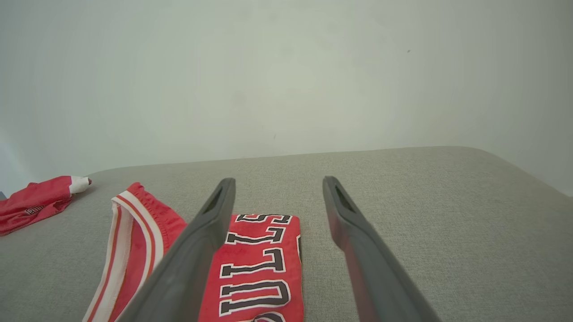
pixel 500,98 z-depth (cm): 56.2
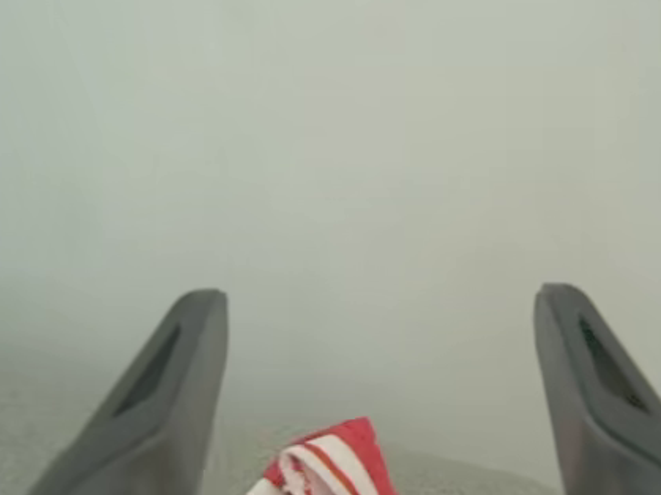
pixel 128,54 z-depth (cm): 40.0
